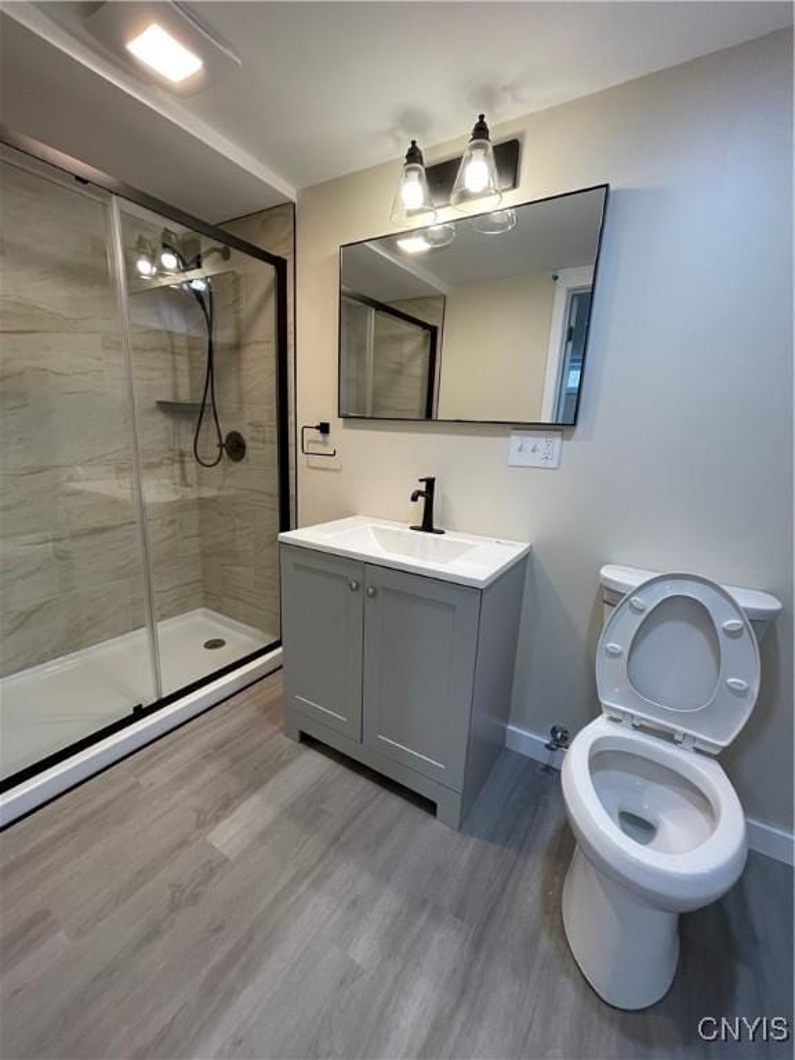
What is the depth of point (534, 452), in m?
1.52
